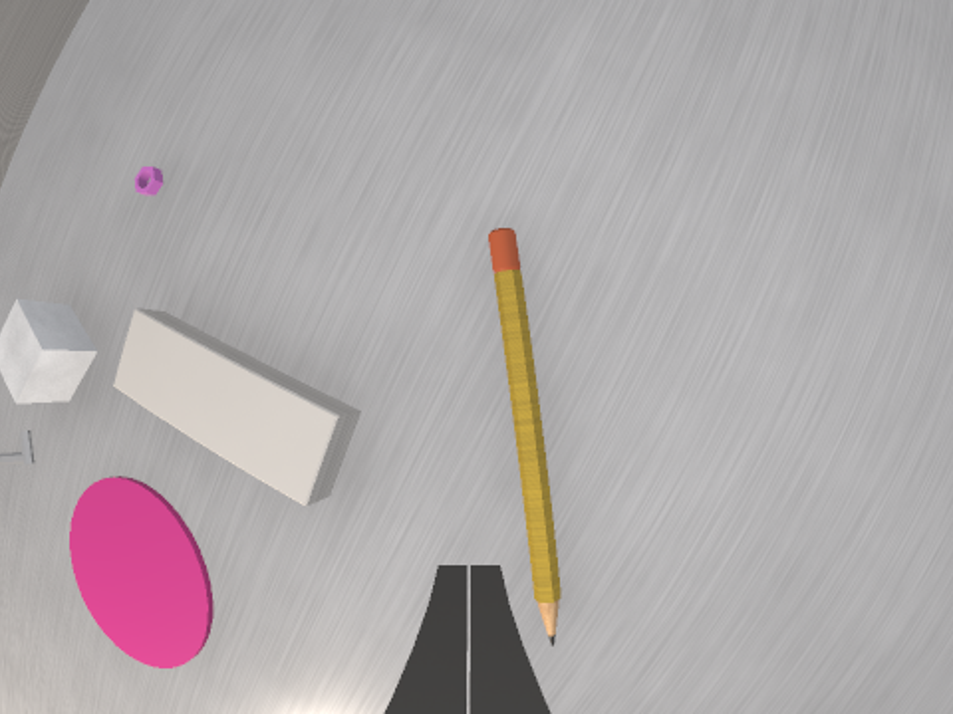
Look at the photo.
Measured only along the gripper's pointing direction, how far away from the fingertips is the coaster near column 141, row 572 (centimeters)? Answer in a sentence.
The coaster near column 141, row 572 lies ahead of the gripper tips, along the gripper axis, by 7.2 cm.
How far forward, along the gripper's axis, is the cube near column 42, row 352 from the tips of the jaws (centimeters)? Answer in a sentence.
Depth-wise, along the approach, the cube near column 42, row 352 lies in front of the fingers by 10.3 cm.
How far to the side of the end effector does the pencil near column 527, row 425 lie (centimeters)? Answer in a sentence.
With respect to the gripper tips, the lateral displacement of the pencil near column 527, row 425 is 1.9 cm to the right.
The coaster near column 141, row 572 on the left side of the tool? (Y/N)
Y
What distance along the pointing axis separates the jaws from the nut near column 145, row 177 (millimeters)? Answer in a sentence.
Moving straight along its axis, the tool tip reaches the level of the nut near column 145, row 177 after 166 mm.
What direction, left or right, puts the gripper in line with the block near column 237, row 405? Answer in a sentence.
The side of the gripper that the block near column 237, row 405 is on is the left.
